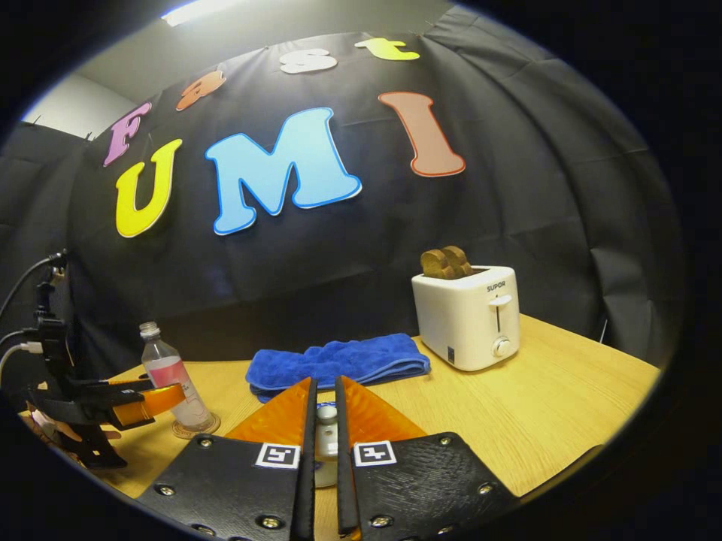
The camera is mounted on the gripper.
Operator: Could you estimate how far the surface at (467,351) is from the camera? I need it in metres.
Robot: 0.294 metres
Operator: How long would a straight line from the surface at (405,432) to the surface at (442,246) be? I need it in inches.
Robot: 19.4 inches
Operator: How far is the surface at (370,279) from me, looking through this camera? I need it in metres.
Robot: 0.502 metres
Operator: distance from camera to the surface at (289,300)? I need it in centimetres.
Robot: 49.3 centimetres
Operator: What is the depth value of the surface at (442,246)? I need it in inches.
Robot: 20.5 inches
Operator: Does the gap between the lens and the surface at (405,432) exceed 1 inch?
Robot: Yes
